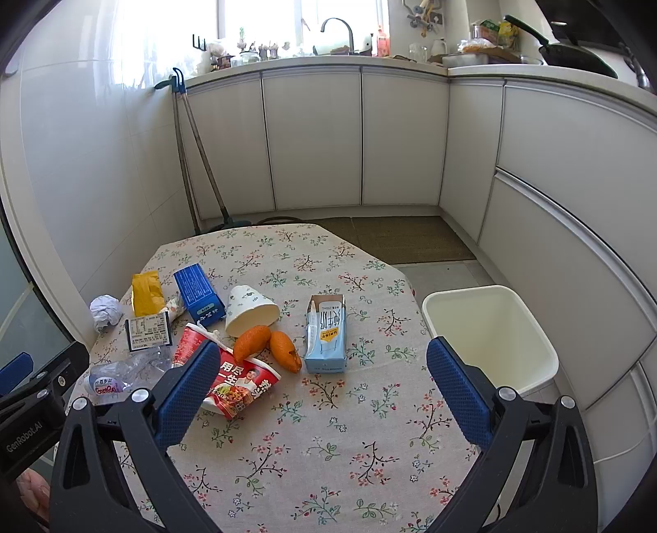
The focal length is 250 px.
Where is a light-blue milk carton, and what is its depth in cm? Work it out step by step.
Position in the image: (327, 310)
Opposite edges: (306, 333), (345, 333)
Apparent span = 345 − 306 = 39 px
Real span ≈ 5.4 cm
Distance = focal length × real span / apparent span = 250 × 5.4 / 39 = 34.6 cm
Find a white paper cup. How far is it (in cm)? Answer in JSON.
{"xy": [247, 310], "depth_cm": 35.4}
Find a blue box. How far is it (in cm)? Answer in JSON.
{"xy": [201, 300], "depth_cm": 37.7}
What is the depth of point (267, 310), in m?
0.371
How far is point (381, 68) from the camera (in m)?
0.768
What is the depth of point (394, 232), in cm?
111.2
